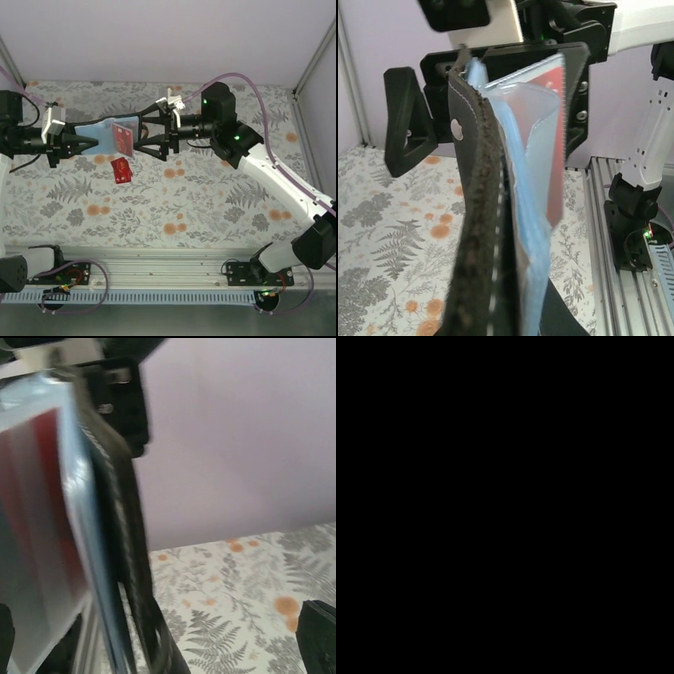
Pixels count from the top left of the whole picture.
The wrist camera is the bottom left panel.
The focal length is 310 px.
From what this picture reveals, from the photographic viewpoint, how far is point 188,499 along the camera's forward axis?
70.5 cm

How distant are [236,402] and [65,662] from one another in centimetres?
55.5

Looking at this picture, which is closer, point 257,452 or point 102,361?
point 102,361

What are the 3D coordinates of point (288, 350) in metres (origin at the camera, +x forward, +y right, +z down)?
(0.556, 0.213, -0.274)

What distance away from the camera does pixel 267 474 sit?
2.239 feet

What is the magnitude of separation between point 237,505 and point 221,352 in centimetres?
32.4

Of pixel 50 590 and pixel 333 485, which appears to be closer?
pixel 50 590

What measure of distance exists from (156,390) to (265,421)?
0.729ft

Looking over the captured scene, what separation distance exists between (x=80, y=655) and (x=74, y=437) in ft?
1.751

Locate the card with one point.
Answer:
(11, 514)

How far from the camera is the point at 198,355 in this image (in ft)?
1.813

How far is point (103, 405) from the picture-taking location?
192 millimetres

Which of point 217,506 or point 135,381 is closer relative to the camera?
point 135,381

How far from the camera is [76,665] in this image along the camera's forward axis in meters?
0.503

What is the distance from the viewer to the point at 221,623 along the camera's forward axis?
20.93 inches

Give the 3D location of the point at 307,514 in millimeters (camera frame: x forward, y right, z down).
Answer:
(740, 326, 21)

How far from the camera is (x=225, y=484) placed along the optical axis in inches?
27.14

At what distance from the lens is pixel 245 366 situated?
0.566 m
